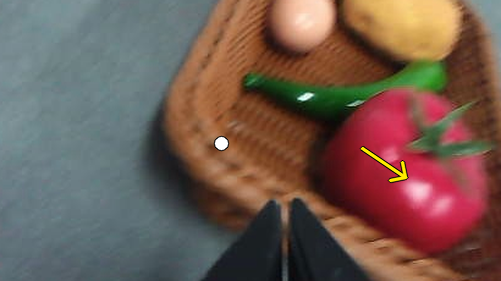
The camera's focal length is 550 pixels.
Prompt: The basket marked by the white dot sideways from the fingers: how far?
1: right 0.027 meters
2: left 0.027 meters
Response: 2

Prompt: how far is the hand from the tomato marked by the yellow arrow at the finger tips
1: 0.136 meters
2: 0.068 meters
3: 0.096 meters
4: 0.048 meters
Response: 1

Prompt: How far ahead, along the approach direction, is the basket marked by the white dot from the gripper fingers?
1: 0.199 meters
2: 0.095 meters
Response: 2

